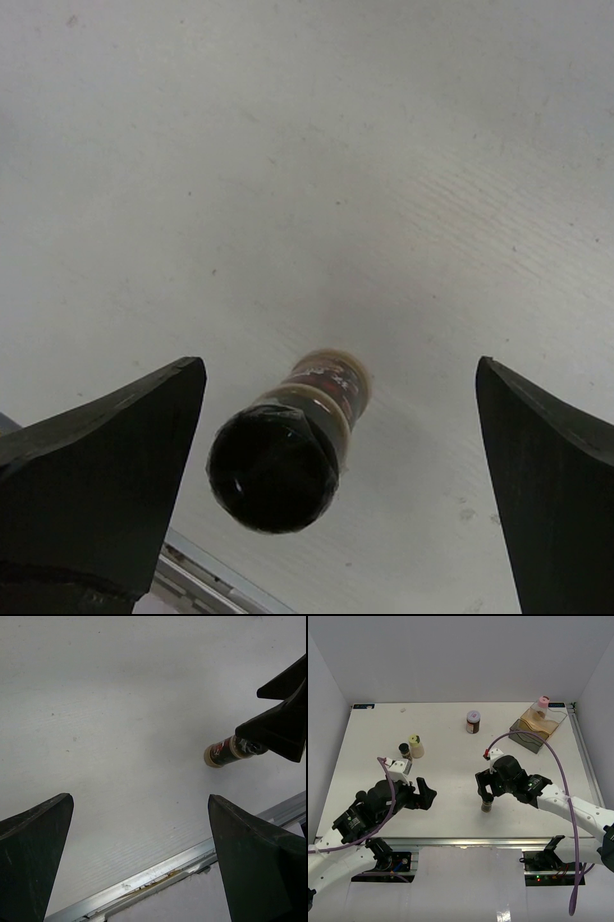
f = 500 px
L/R of the black cap at column 287, row 452 w.r.t. gripper:
Left
